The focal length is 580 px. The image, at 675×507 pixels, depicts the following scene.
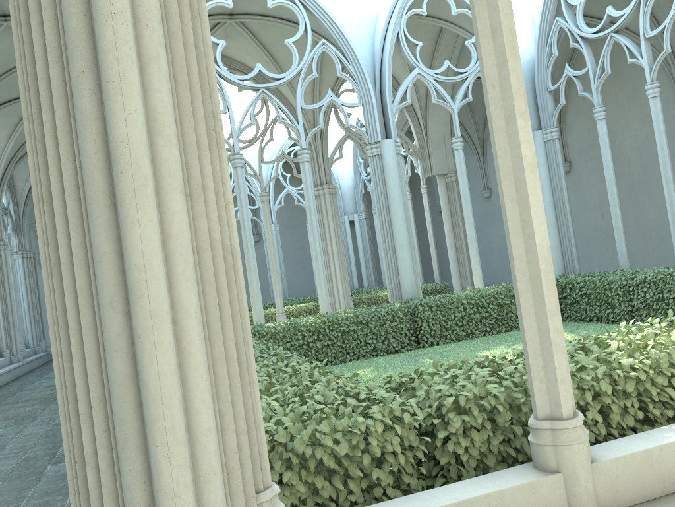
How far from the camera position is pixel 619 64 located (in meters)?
15.9

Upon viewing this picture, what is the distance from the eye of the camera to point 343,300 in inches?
619

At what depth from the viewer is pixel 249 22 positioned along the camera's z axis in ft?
45.0

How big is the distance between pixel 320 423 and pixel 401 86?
32.6ft

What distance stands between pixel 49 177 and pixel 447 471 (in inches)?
88.6

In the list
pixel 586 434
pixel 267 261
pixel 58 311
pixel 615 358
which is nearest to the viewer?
pixel 58 311

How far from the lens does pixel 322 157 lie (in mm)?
16061

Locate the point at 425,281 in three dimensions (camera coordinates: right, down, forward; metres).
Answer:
(4.41, 1.40, 29.28)

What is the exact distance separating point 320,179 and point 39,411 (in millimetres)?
8917

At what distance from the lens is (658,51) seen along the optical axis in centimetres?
1429

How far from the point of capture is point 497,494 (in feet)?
7.98

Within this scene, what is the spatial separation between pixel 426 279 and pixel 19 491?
24800 mm

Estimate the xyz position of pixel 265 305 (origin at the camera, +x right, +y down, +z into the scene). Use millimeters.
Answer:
(-2788, 2043, 22786)

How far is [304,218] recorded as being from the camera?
1140 inches

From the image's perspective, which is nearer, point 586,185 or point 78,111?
point 78,111

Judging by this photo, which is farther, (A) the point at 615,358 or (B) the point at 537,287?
(A) the point at 615,358

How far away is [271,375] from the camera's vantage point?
13.9 feet

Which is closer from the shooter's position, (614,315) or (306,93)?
(614,315)

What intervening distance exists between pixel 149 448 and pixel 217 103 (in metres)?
1.29

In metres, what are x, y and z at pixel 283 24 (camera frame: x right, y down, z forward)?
(-1.17, -4.98, 12.70)

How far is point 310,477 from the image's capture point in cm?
266

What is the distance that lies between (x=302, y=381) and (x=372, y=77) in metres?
9.13

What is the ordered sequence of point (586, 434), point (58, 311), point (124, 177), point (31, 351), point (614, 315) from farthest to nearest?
1. point (31, 351)
2. point (614, 315)
3. point (586, 434)
4. point (58, 311)
5. point (124, 177)
